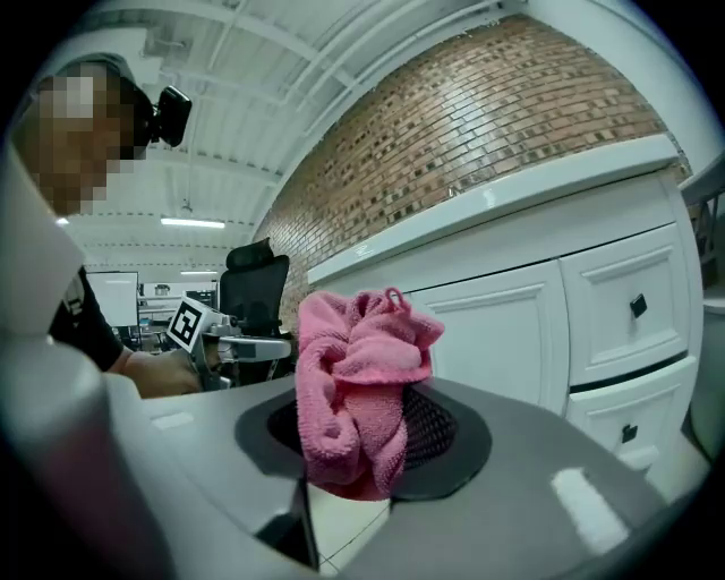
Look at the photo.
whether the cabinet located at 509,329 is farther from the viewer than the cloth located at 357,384 Yes
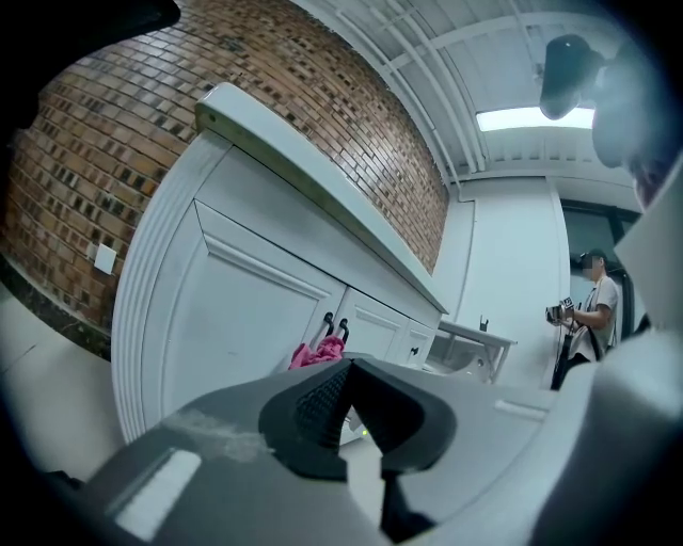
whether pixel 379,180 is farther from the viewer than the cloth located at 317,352 Yes
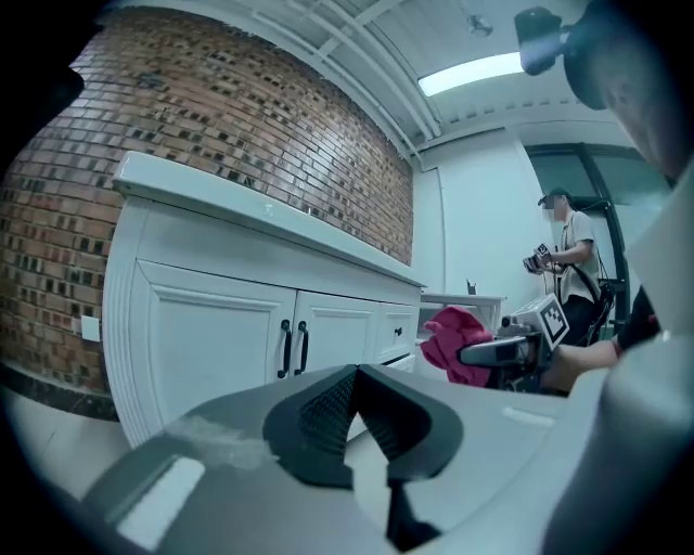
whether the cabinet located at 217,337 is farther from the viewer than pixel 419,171 No
